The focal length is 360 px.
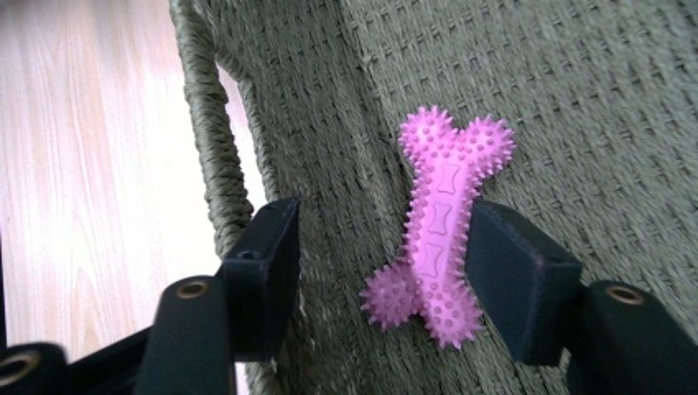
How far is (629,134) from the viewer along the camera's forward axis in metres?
0.19

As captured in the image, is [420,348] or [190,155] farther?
[190,155]

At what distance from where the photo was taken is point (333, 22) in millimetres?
242

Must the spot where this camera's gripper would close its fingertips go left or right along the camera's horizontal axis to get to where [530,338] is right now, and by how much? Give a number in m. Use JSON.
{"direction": "right", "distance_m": 0.029}

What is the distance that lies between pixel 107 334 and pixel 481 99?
287mm

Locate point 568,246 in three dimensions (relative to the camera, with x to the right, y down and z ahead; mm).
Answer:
(116, 26, 187)

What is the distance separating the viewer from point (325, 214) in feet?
0.71

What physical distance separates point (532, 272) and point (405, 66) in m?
0.18

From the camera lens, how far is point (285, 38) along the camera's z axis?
9.73 inches

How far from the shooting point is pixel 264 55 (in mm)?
230

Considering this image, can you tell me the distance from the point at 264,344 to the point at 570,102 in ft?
0.68

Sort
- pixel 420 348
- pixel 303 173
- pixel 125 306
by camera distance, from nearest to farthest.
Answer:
pixel 420 348 < pixel 303 173 < pixel 125 306

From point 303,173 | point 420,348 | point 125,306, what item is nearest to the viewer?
point 420,348

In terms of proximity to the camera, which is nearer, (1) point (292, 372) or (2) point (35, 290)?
(1) point (292, 372)

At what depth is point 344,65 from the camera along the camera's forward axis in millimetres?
233

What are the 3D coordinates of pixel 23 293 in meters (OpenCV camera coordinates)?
(-0.239, 0.071, 0.262)

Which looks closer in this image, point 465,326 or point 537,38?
point 465,326

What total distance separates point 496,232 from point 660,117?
0.17 m

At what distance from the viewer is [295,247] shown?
9.0 centimetres

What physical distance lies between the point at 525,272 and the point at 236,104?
0.23 m

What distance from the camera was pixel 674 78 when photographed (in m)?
0.19

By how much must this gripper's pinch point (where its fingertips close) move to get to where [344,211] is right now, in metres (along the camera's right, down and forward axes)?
(-0.011, 0.002, 0.103)

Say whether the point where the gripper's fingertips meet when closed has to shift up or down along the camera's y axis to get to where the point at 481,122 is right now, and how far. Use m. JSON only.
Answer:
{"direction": "up", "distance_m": 0.045}

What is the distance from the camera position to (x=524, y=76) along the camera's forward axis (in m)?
0.21

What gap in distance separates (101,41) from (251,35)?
6.79 inches

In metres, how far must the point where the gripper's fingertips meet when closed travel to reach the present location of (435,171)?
0.08

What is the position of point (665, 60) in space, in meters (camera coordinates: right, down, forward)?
(0.172, -0.074, 0.192)
